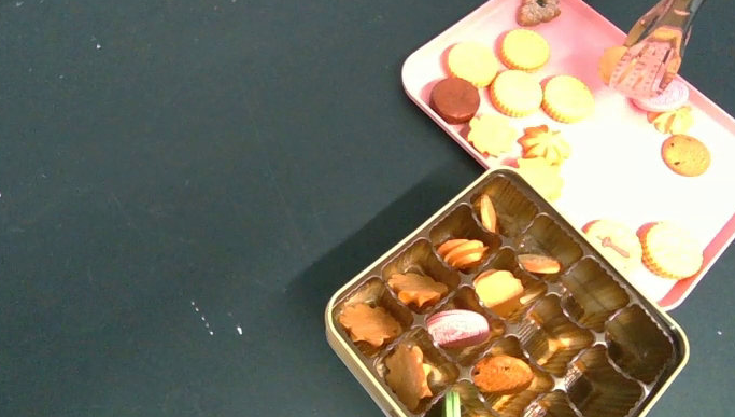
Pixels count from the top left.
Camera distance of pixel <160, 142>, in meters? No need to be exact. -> approx. 0.40 m
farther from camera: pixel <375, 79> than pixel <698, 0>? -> yes
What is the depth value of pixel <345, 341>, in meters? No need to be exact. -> approx. 0.29 m
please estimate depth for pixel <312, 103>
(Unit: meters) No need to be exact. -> approx. 0.42 m
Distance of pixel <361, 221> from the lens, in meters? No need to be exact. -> approx. 0.38 m
